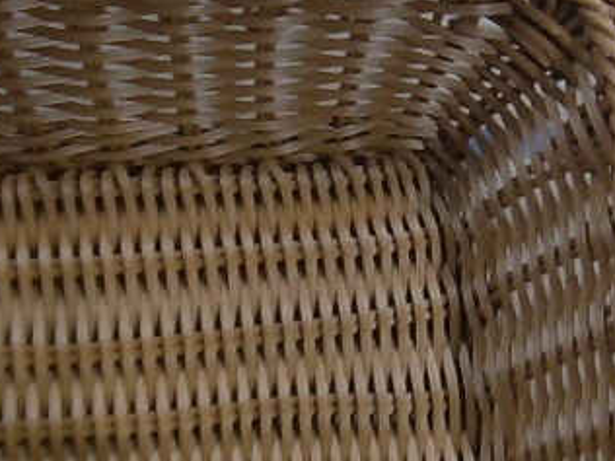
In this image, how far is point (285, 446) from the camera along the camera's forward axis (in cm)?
23.2

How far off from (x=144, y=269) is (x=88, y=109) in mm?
44

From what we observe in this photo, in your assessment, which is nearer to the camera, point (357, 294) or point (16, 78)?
point (16, 78)

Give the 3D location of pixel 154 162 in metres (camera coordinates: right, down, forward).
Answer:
(-0.042, -0.019, 0.250)

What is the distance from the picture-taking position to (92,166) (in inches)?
9.74

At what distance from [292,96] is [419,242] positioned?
5.4 centimetres

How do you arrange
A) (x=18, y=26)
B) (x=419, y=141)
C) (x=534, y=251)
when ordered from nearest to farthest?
(x=18, y=26), (x=534, y=251), (x=419, y=141)

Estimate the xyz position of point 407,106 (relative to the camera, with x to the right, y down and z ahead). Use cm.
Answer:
(2.8, -3.4, 25.3)

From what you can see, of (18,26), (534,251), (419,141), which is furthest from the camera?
(419,141)

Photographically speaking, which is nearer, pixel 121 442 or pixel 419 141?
pixel 121 442

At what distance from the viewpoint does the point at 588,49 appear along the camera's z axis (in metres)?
0.226

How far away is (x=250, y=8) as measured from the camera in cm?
22.3

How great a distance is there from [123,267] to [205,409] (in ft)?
0.143

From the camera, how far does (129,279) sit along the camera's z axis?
0.784ft

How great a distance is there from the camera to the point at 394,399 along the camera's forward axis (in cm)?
24.0

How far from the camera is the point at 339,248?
9.91 inches

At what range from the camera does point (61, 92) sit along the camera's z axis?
231mm

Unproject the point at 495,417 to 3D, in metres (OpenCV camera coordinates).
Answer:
(0.050, 0.050, 0.239)

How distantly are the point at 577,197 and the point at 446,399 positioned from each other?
6.4cm

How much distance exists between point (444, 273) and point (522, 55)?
6.2cm

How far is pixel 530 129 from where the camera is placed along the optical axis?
0.242 meters

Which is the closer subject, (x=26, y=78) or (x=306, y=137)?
(x=26, y=78)
